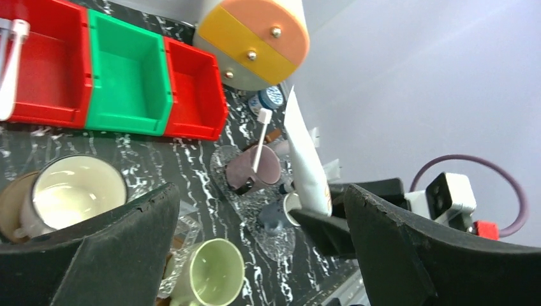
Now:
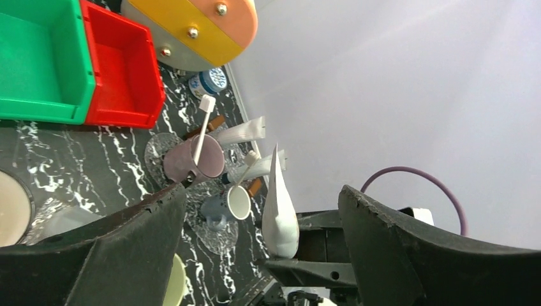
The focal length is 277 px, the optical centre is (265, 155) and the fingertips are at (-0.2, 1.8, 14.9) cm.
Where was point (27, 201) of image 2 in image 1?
[123, 188]
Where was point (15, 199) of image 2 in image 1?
[116, 187]
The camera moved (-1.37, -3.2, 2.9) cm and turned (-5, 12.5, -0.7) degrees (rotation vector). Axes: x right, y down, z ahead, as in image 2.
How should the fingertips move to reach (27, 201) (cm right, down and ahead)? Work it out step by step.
Match in image 1: (123, 188)
Lens distortion: small
Corrected for the turn = (123, 188) rotated by (5, -12.5, 0.7) degrees = (37, 164)
Shift in y = 164 - 201 = -37 px
Pixels from centre = 164 - 155 = 9 px
Depth = (focal length * move down - pixels from centre * move ahead) / shift = (277 * (-3.2) - 9 * 2.9) / (-37) = (-886.4 - 26.1) / (-37) = -912.5 / (-37) = 24.7 cm
Right of the camera ≈ -21.7 cm
Down from the camera ≈ 4.2 cm
Offset = (right, down, depth) - fingertips = (-21.7, 4.2, 24.7) - (-0.2, 1.8, 14.9) = (-21.5, 2.4, 9.8) cm
Would closing now pinch that exact spot? no
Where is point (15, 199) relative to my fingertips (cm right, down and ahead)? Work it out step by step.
Match in image 1: (116, 187)
Lens distortion: small
Corrected for the turn = (116, 187) rotated by (5, -12.5, 0.7) degrees = (27, 163)
Shift in y = 163 - 199 = -36 px
Pixels from centre = 163 - 155 = 8 px
Depth = (focal length * move down - pixels from centre * move ahead) / shift = (277 * (-3.2) - 8 * 2.9) / (-36) = (-886.4 - 23.2) / (-36) = -909.6 / (-36) = 25.3 cm
Right of the camera ≈ -23.2 cm
Down from the camera ≈ 4.1 cm
Offset = (right, down, depth) - fingertips = (-23.2, 4.1, 25.3) - (-0.2, 1.8, 14.9) = (-23.0, 2.3, 10.4) cm
Would closing now pinch that exact spot? no
